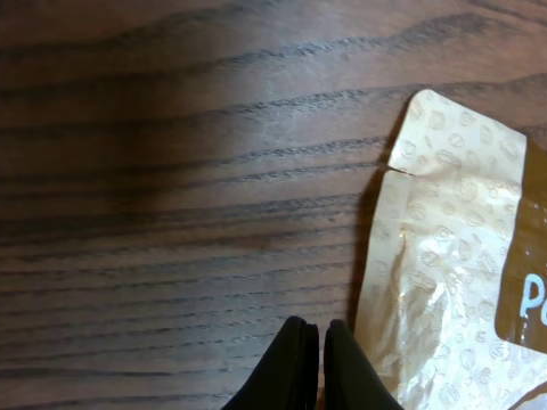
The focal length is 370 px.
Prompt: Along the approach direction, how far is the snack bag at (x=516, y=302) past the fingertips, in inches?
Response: 0.9in

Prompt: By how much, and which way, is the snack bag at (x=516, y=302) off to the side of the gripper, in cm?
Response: 6.6cm right

